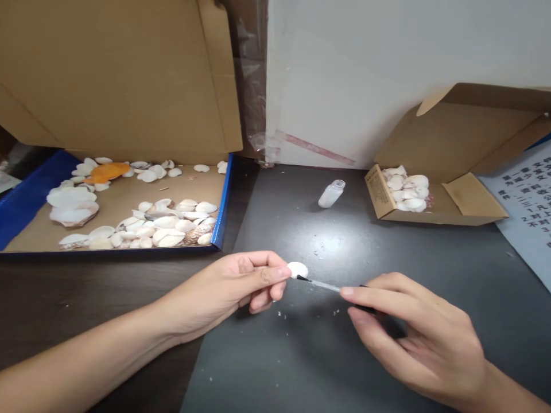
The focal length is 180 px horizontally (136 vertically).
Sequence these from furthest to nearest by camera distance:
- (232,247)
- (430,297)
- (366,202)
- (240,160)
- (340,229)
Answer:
(240,160)
(366,202)
(340,229)
(232,247)
(430,297)

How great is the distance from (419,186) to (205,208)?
302mm

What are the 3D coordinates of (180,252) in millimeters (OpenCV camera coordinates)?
(-125, 80, 245)

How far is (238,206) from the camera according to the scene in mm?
285

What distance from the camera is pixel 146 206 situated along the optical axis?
0.846ft

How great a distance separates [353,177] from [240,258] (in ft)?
0.94

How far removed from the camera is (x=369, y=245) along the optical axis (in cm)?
25.4

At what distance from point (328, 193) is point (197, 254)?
8.25 inches

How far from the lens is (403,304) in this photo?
0.347 ft

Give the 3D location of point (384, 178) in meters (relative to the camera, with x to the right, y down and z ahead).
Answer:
(0.177, -0.060, 0.282)

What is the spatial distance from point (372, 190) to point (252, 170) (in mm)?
219

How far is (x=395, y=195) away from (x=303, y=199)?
0.14 meters

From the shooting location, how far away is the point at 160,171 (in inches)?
12.15

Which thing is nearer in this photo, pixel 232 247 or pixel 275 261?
pixel 275 261

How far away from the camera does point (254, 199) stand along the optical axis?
29.6cm

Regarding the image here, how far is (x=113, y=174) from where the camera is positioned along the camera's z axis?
30.0 centimetres

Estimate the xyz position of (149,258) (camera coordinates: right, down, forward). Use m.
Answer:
(-0.160, 0.088, 0.239)

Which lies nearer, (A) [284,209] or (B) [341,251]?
(B) [341,251]

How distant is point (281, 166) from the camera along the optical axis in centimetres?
35.0

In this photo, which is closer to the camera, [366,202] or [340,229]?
[340,229]

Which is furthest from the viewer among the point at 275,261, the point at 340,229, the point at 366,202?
the point at 366,202

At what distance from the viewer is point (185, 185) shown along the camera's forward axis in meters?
0.30

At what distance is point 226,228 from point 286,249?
0.09m
